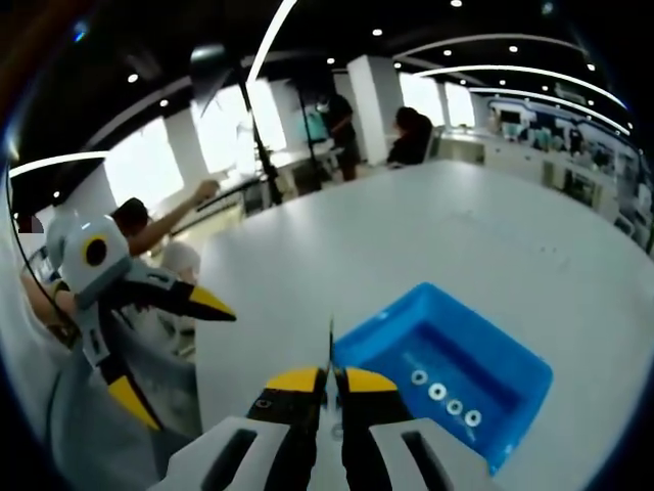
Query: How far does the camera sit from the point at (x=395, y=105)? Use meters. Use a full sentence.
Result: The point at (x=395, y=105) is at a depth of 2.97 m.
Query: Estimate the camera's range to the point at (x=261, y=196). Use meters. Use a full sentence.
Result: The distance between the lens and the point at (x=261, y=196) is 2.01 m.
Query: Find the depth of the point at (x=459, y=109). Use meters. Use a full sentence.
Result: The point at (x=459, y=109) lies at roughly 3.67 m from the camera.
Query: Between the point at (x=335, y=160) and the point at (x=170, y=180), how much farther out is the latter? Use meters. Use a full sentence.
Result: The depth gap between the point at (x=335, y=160) and the farther point at (x=170, y=180) is 0.79 m.
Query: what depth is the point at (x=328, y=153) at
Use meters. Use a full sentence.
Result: From where the picture was taken, the point at (x=328, y=153) is about 1.90 m away.
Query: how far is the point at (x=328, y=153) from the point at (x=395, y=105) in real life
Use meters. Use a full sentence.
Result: The 3D distance between the point at (x=395, y=105) and the point at (x=328, y=153) comes to 2.35 m.
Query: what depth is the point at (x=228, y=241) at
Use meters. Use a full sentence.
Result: The point at (x=228, y=241) appears at a camera distance of 0.55 m.
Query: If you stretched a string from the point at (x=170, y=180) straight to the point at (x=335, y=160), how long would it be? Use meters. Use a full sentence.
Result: The vector from the point at (x=170, y=180) to the point at (x=335, y=160) has a length of 3.06 m.
